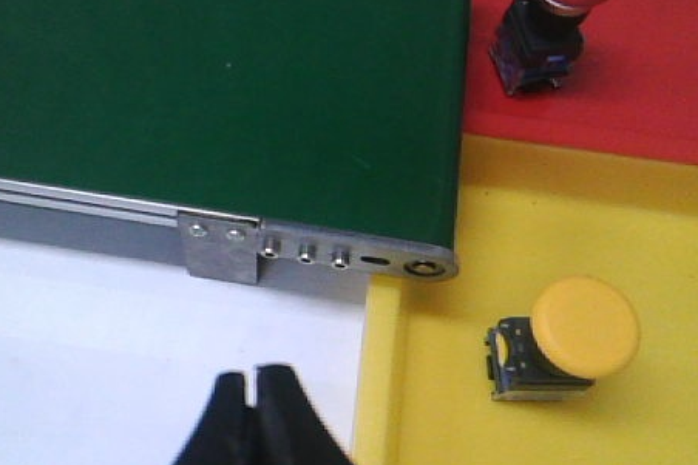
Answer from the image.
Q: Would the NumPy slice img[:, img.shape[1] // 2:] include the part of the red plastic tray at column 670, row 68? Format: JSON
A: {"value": "yes"}
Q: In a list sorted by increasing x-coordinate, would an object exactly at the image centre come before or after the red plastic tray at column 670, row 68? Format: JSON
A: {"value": "before"}
